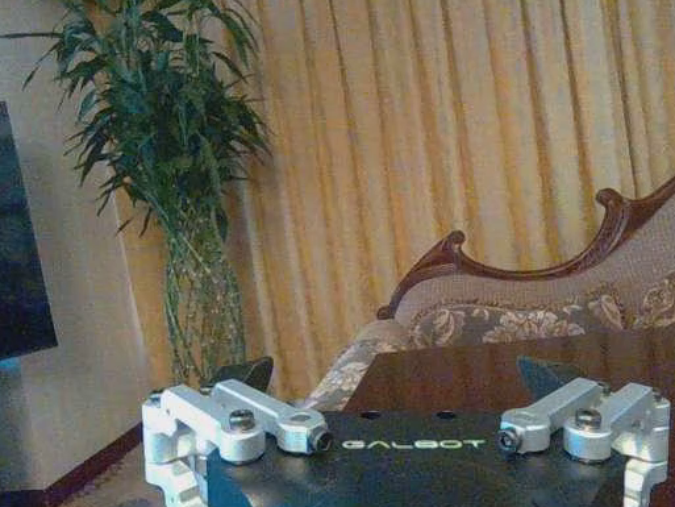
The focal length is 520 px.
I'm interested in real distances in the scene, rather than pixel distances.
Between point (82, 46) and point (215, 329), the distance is 1.23 m.
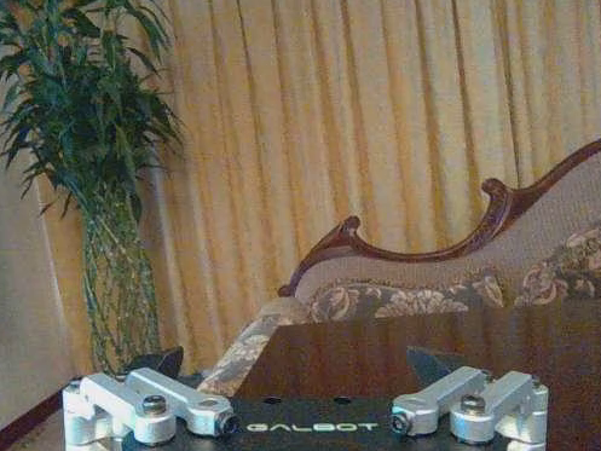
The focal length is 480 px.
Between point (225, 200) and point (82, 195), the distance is 0.83 m.
